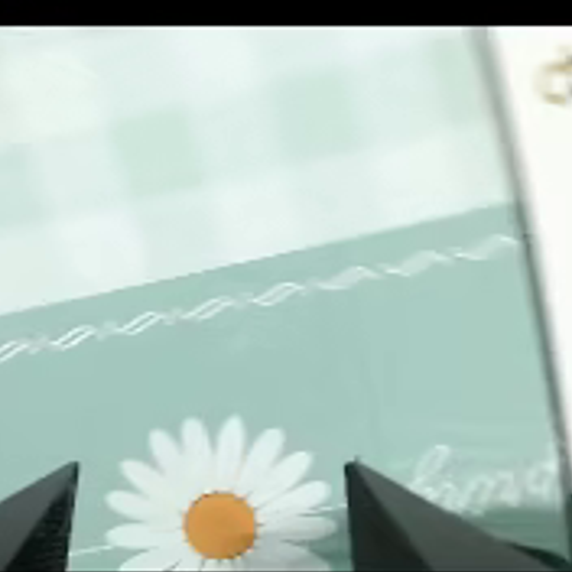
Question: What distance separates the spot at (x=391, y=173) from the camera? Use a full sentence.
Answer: The spot at (x=391, y=173) is at a depth of 0.395 meters.

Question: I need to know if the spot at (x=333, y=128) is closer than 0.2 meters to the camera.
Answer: No

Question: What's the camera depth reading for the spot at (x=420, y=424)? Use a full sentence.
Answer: The estimated depth of the spot at (x=420, y=424) from the camera is 0.411 meters.

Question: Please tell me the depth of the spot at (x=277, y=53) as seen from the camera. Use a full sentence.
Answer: The spot at (x=277, y=53) lies at roughly 0.381 meters from the camera.

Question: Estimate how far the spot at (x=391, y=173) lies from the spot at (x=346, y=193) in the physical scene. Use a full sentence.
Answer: The spot at (x=391, y=173) lies at a distance from the spot at (x=346, y=193) of about 0.025 meters.

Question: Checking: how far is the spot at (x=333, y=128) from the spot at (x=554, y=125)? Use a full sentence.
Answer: Going straight from the spot at (x=333, y=128) to the spot at (x=554, y=125) covers 0.112 meters.

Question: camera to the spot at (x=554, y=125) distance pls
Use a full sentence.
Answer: In this image, the depth of the spot at (x=554, y=125) is roughly 0.402 meters.

